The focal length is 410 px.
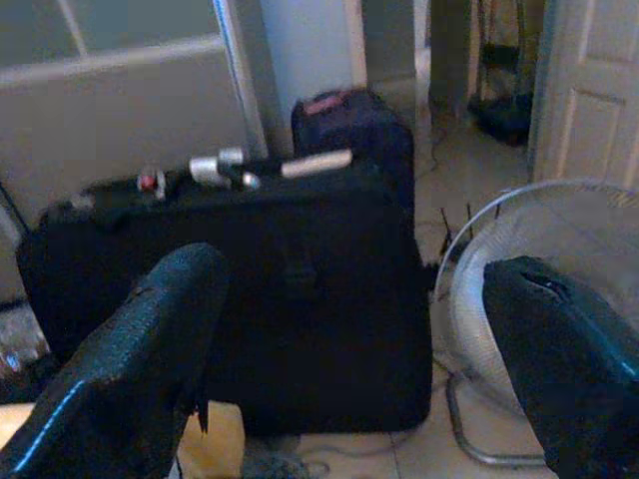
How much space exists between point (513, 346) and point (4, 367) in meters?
1.03

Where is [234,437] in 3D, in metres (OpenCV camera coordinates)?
(-0.130, 0.293, 0.595)

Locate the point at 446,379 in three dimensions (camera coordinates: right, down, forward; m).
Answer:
(0.300, 0.341, 0.979)

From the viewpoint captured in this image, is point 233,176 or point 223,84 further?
point 223,84

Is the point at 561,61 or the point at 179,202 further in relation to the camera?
the point at 561,61

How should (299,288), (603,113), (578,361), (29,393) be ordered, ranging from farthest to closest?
(603,113)
(29,393)
(299,288)
(578,361)

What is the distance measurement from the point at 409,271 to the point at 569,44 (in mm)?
1104

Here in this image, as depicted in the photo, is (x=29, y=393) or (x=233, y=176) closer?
(x=233, y=176)

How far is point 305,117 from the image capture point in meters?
0.94

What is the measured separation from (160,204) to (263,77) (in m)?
0.50

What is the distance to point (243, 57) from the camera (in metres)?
0.83

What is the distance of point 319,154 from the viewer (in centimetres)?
75.7

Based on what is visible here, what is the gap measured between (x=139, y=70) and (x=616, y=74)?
1.25 m

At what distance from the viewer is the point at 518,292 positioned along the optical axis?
84 millimetres

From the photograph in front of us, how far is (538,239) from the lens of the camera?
2.371 ft

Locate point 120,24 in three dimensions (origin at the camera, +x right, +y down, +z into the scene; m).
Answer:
(-0.409, -0.434, 0.816)

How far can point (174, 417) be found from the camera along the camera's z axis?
0.237 ft

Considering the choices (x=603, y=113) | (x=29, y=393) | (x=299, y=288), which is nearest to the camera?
(x=299, y=288)

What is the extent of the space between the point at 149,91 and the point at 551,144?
51.64 inches

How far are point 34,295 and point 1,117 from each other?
1.399ft

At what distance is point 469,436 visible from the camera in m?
0.86

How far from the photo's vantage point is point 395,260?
2.113 feet

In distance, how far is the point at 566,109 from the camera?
4.371 feet
